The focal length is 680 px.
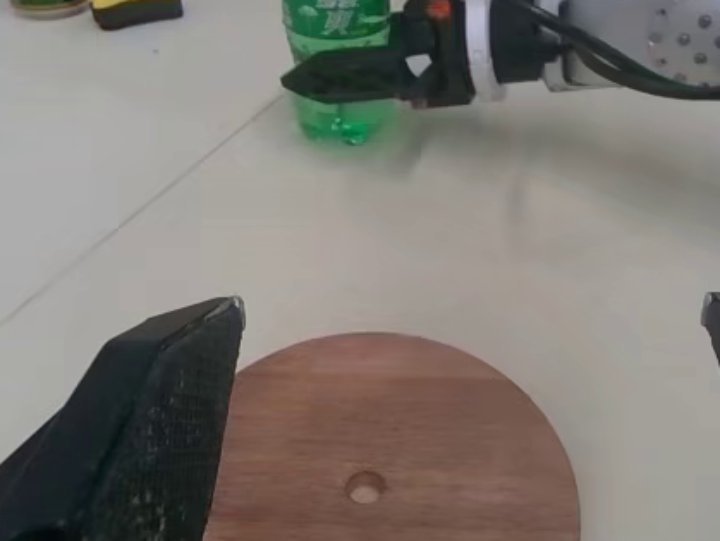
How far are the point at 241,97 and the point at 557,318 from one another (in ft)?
0.91

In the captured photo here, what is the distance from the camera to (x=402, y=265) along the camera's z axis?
1.074 ft

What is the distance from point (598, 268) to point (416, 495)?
156 millimetres

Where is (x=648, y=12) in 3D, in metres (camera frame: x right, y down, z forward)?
(0.131, -0.118, 0.295)

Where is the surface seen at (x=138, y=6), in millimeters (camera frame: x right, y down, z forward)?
(-179, -216, 563)

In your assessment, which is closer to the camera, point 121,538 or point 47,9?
point 121,538

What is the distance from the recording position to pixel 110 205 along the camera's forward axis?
378 millimetres

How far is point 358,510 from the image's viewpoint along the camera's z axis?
0.22 metres

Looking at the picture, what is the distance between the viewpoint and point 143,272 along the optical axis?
0.33 metres

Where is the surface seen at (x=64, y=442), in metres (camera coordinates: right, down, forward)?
(-0.027, 0.016, 0.065)

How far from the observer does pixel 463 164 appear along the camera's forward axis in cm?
39.2

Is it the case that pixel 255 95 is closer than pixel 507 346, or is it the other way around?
pixel 507 346

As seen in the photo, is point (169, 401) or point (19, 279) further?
point (19, 279)

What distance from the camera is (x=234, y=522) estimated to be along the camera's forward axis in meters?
0.22

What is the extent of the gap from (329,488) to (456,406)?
0.178 ft

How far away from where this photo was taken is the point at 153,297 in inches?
12.54

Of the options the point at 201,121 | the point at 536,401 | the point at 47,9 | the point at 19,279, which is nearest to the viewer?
the point at 536,401

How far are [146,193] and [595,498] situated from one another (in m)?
0.28

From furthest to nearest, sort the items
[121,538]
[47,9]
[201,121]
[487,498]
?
[47,9], [201,121], [487,498], [121,538]

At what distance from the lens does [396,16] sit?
367 mm

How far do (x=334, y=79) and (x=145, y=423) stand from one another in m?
0.32

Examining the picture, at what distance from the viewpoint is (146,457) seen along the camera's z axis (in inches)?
2.76

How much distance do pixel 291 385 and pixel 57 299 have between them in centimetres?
13.1
